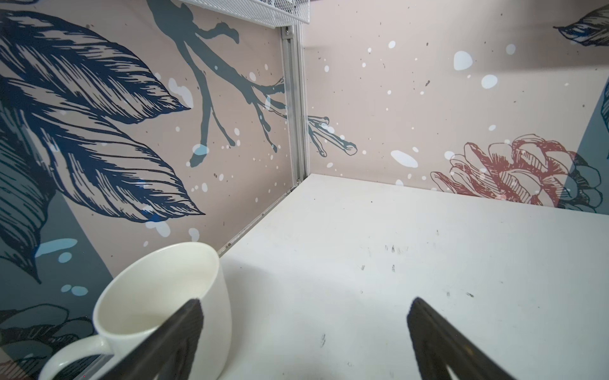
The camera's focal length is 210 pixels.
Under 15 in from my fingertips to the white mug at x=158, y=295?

yes

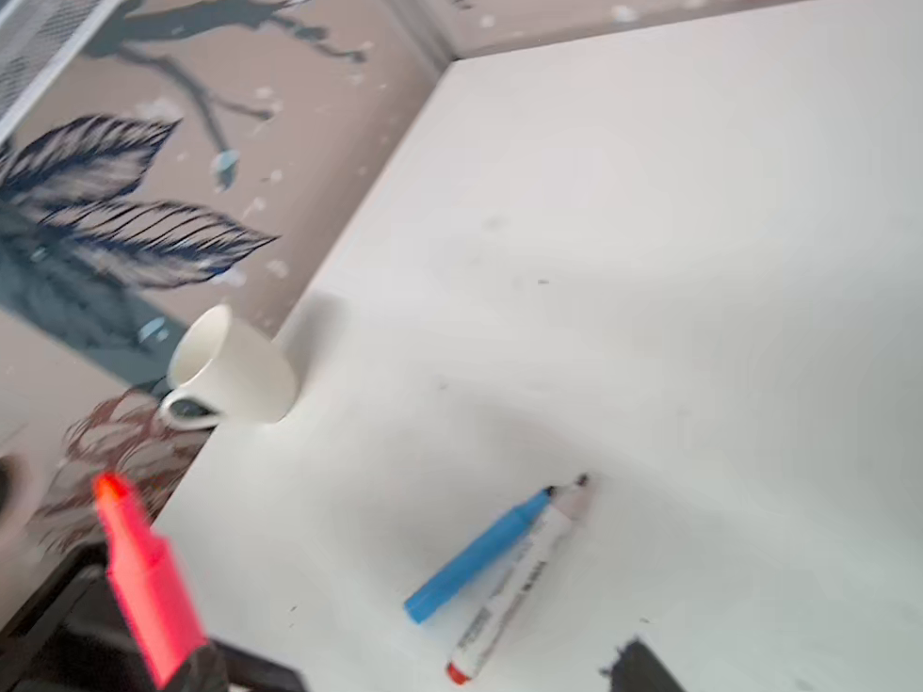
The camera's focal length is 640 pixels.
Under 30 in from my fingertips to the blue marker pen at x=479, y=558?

yes

